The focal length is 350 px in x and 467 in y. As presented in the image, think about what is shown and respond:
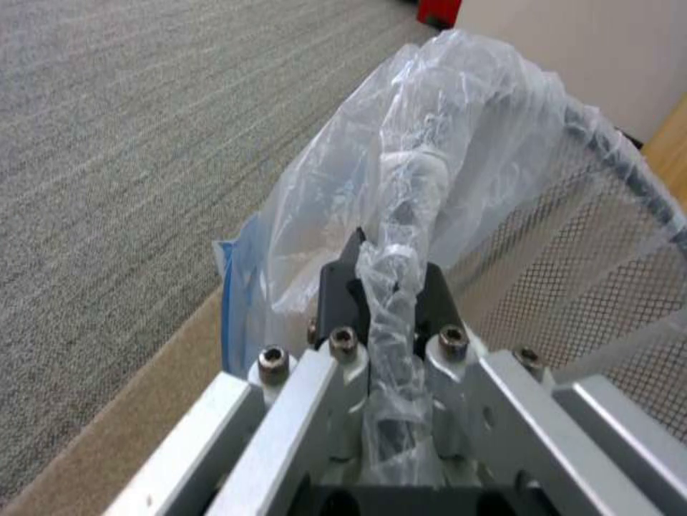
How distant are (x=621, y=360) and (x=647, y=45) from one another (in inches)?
43.10

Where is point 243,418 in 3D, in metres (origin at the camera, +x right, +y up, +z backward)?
(-0.023, -0.028, -0.080)

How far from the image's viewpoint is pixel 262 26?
96.7cm

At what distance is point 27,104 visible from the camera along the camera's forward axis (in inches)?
22.66

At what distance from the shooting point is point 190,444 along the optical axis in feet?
0.226

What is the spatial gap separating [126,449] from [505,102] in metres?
0.398

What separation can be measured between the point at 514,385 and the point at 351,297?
0.166 ft

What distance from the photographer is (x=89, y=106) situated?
0.611m

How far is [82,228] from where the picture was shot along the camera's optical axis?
47.4cm

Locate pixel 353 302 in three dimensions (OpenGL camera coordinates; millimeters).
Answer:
(3, -10, -109)

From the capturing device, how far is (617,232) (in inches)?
7.38

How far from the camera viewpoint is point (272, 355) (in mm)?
96

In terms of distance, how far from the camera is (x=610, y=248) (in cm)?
19.1

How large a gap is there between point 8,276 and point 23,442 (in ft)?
0.554

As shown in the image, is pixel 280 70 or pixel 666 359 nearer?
pixel 666 359

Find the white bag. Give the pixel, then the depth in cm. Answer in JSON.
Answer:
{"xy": [401, 216], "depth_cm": 11.5}

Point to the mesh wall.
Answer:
(573, 287)

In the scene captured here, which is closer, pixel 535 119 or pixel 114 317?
pixel 535 119

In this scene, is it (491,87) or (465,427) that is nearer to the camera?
(465,427)
